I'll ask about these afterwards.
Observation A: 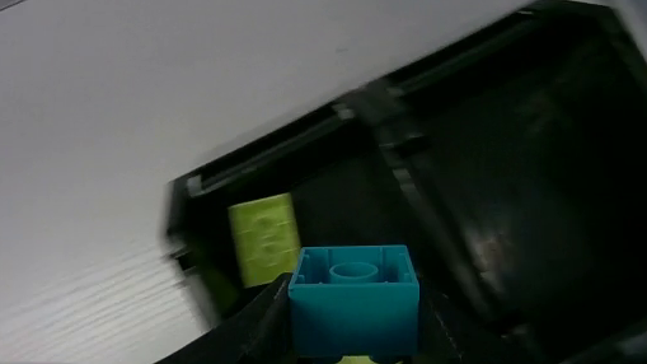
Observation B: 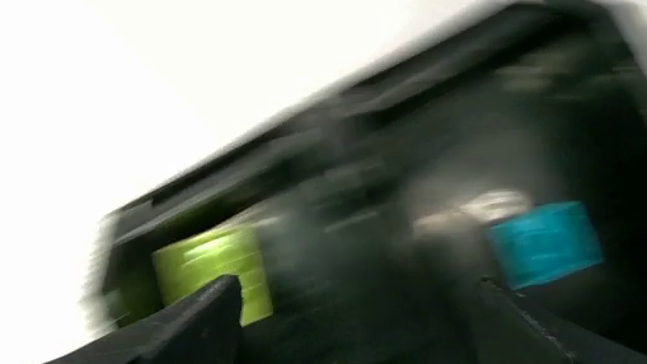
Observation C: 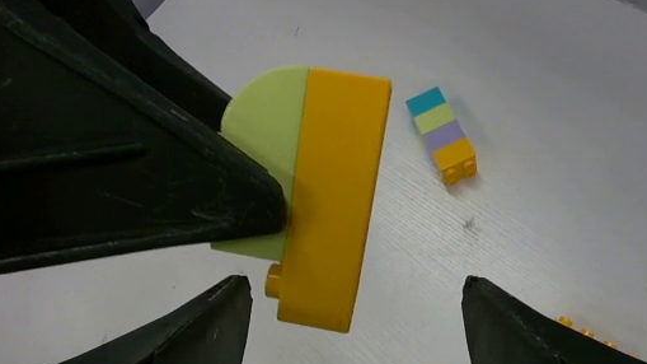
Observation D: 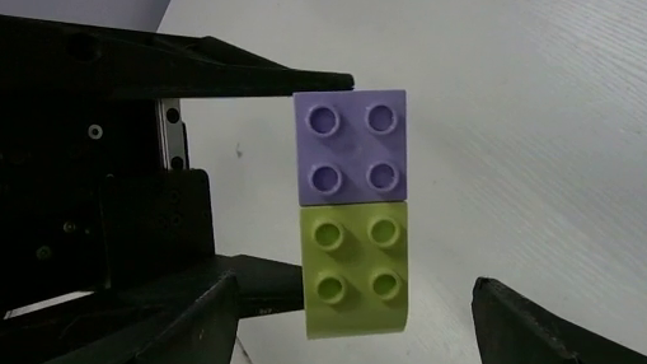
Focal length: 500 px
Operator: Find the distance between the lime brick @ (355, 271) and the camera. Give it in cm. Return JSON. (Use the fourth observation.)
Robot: {"answer_cm": 14.9}
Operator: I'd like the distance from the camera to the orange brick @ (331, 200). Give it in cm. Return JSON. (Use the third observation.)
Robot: {"answer_cm": 11.7}
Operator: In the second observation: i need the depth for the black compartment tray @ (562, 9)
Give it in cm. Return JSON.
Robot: {"answer_cm": 21.3}
